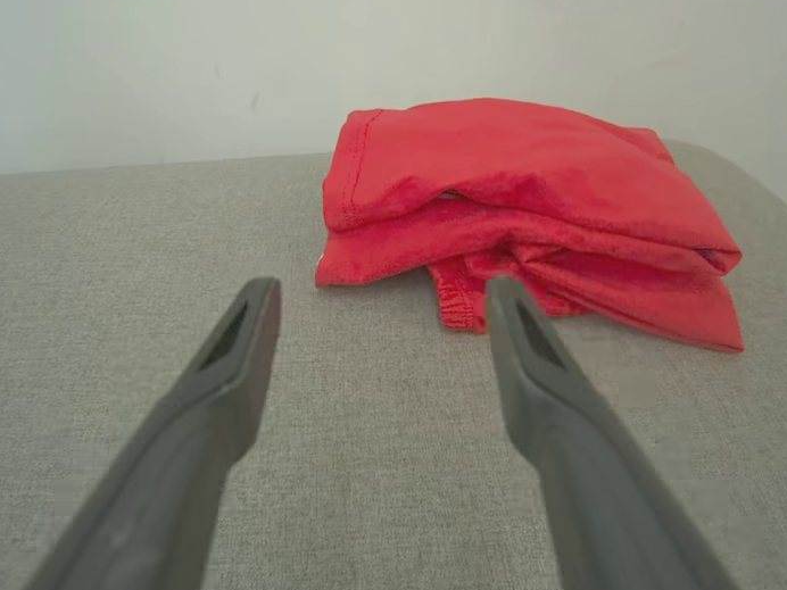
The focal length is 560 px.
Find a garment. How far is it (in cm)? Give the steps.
Position in the image: (527, 201)
Edge pixels: (323, 203), (729, 234)
Size in pixels = √((729 - 323)² + (234 - 203)²) = 407 px
Real size ≈ 19.6 cm
Depth = focal length · real size / size in pixels = 560 · 19.6 / 407 = 27.0 cm
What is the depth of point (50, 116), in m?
0.59
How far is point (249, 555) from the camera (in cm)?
20.0
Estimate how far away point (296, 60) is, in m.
0.57
